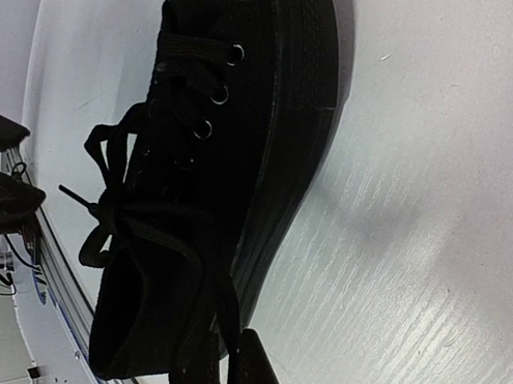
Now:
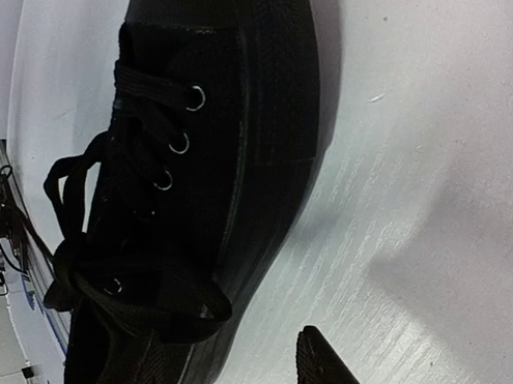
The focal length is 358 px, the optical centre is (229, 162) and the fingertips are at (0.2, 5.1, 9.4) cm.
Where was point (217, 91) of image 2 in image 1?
[254, 48]
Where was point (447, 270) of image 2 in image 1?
[455, 196]
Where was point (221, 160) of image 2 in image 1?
[257, 107]
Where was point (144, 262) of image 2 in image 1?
[183, 206]
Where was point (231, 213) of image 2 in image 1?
[266, 153]
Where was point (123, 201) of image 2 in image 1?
[167, 149]
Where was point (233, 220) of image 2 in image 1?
[267, 160]
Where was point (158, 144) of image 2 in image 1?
[200, 96]
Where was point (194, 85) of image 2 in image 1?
[235, 43]
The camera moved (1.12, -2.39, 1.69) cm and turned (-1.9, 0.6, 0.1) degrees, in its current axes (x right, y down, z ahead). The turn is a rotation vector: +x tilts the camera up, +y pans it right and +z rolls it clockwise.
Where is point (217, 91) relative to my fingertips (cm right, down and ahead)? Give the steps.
Same point in image 1: (254, 48)
Lens distortion: small
Corrected for the turn = (254, 48) rotated by (1.9, -0.6, -0.1) degrees = (250, 35)
Disparity in y = 35 - 91 = -56 px
Pixels from centre = 35 - 162 = -127 px
Depth = (focal length * move down - pixels from centre * move ahead) / disparity = (358 * (-2.39) - (-127) * 1.69) / (-56) = (-855.62 - (-214.63)) / (-56) = -640.99 / (-56) = 11.4 cm
Right of the camera = (x - centre x) * depth / focal length = (217 - 229) * 11.4 / 358 = -0.4 cm
Down from the camera = (y - centre y) * depth / focal length = (91 - 162) * 11.4 / 358 = -2.3 cm
Offset = (right, down, depth) - fingertips = (-0.4, -2.3, 11.4) - (0.2, 5.1, 9.4) = (-0.6, -7.4, 2.0) cm
Between the fingers? no
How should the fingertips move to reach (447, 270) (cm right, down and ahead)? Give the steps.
Same point in image 1: (455, 196)
Lens distortion: too large to triangulate
Depth by eye ≈ 9.1 cm
Right of the camera ≈ 6.5 cm
Down from the camera ≈ 3.3 cm
Offset = (right, down, depth) - fingertips = (6.5, 3.3, 9.1) - (0.2, 5.1, 9.4) = (6.3, -1.8, -0.3) cm
Between the fingers? no
